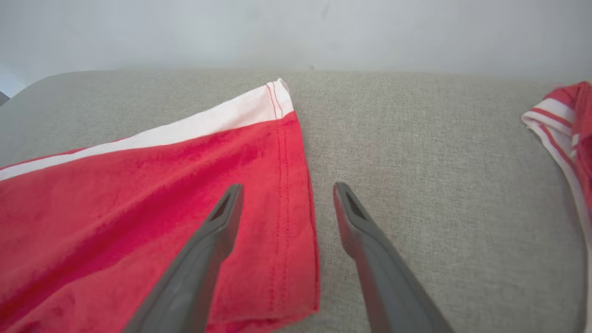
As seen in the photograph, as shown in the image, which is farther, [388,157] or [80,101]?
[80,101]

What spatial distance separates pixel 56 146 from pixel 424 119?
1.297ft

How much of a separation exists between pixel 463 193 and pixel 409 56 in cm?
27.7

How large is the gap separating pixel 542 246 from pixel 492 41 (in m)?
0.304

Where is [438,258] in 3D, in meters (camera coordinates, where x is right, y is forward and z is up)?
(0.077, 0.123, -0.041)

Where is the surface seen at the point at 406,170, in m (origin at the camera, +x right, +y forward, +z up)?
(0.076, 0.159, 0.009)

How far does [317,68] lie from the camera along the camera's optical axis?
1.273 ft

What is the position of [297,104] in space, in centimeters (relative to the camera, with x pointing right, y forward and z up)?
(0.1, 22.8, 7.9)

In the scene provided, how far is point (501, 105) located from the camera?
0.592ft

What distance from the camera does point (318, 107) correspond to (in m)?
0.219

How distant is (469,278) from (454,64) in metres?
0.333

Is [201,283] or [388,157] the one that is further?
[388,157]

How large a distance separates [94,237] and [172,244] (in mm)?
48

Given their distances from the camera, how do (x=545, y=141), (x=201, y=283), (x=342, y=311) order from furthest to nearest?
(x=545, y=141) > (x=342, y=311) > (x=201, y=283)

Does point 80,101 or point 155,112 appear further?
point 80,101

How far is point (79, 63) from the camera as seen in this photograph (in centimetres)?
52.9

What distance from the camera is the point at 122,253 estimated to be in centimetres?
13.7

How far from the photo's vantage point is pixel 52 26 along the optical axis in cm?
45.6

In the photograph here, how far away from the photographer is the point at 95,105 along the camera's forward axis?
0.303 metres

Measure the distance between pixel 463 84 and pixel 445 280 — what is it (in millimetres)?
183

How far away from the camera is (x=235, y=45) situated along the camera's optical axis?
395mm

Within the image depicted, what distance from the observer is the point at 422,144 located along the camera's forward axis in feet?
0.557

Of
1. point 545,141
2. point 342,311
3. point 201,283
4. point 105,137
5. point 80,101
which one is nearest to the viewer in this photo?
point 201,283
